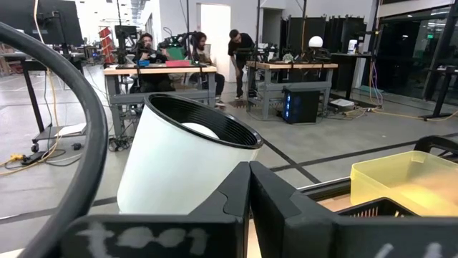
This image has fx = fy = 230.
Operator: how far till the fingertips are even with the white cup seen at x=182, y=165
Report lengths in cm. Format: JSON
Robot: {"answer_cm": 3.8}
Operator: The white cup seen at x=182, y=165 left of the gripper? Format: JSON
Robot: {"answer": true}
